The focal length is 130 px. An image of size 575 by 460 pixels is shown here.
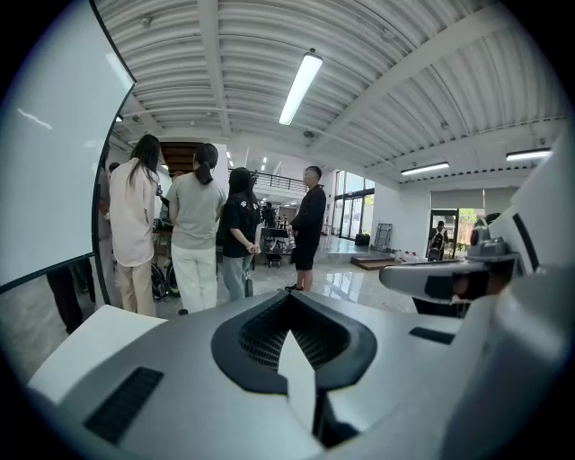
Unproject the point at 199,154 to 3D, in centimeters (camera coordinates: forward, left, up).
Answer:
(78.5, 61.8, 50.9)

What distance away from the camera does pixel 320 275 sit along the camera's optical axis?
2668mm

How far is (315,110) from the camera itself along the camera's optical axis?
1.741 m

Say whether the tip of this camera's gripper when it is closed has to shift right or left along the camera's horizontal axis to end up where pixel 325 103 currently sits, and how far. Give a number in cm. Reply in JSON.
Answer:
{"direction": "right", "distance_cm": 55.9}

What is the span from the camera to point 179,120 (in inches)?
74.85

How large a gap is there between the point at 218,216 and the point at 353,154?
3.376 metres

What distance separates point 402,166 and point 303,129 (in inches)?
100.96

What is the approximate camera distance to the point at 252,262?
2.604m

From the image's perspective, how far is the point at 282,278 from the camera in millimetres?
2335

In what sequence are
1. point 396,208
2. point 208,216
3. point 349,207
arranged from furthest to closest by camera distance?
point 349,207 > point 396,208 > point 208,216

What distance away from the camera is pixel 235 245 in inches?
43.31

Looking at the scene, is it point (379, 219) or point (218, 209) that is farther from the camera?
point (379, 219)

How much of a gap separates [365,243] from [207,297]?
550.2 cm

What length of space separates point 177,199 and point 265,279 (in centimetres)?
185.9

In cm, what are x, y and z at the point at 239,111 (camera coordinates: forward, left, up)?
(164.9, 73.8, 178.4)

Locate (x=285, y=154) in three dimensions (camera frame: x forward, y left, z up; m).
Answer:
(3.003, 0.053, 1.729)

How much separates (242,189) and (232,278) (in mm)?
826

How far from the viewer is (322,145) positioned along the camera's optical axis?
281.7 cm

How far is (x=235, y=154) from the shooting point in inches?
103.28

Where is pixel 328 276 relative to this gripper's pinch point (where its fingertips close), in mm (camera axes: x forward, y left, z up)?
(2525, -831, -948)

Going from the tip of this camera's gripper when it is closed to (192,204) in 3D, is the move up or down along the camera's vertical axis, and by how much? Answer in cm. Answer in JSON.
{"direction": "up", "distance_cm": 20.9}

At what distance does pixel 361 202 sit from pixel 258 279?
4817mm

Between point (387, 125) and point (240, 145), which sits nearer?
point (387, 125)

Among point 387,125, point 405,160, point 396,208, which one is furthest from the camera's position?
point 396,208

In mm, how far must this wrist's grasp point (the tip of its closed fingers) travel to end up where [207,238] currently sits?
983

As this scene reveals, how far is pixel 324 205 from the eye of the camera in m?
1.455

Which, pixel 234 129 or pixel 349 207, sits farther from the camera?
pixel 349 207
